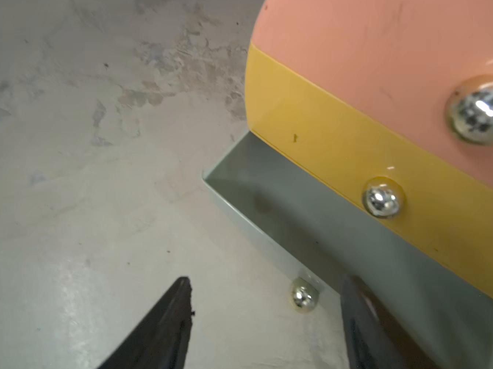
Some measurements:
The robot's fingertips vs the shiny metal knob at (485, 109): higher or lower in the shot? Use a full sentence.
The robot's fingertips are lower in the shot.
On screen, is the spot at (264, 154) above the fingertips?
Yes.
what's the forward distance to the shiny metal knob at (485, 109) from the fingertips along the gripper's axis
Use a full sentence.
Along the tool axis, the shiny metal knob at (485, 109) sits beyond the tool tip by 1.3 cm.
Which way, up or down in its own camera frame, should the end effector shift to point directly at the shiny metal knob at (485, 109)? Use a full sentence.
To line up on the shiny metal knob at (485, 109), the camera view shows the gripper should go up.
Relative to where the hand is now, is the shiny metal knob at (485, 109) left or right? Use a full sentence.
In the photo, the shiny metal knob at (485, 109) is found to the right of the gripper.
